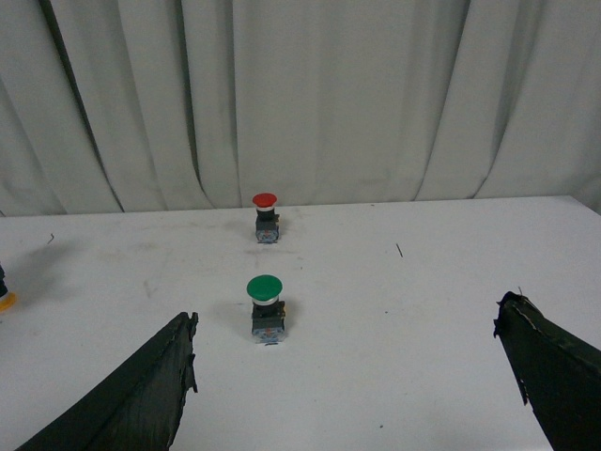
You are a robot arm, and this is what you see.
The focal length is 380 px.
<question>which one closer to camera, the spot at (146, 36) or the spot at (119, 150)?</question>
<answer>The spot at (146, 36).</answer>
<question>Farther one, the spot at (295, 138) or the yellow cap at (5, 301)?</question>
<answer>The spot at (295, 138).</answer>
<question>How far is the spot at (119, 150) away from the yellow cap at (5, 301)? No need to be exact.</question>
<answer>Roughly 28 centimeters.</answer>
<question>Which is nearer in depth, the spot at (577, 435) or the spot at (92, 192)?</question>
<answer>The spot at (577, 435).</answer>
